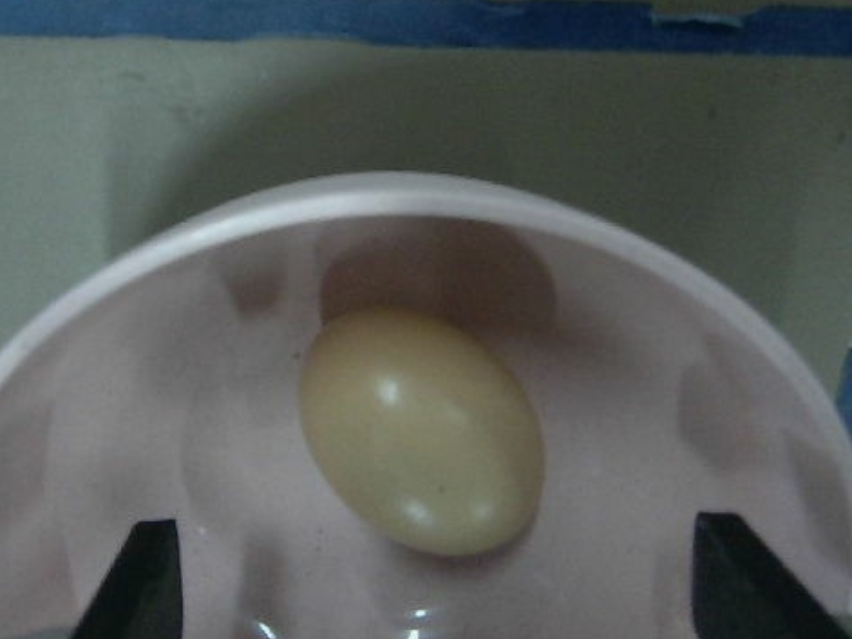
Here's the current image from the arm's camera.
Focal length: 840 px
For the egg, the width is 5.5 centimetres.
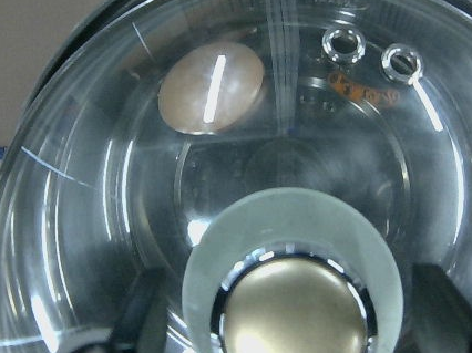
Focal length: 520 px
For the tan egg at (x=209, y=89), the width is 5.9 centimetres.
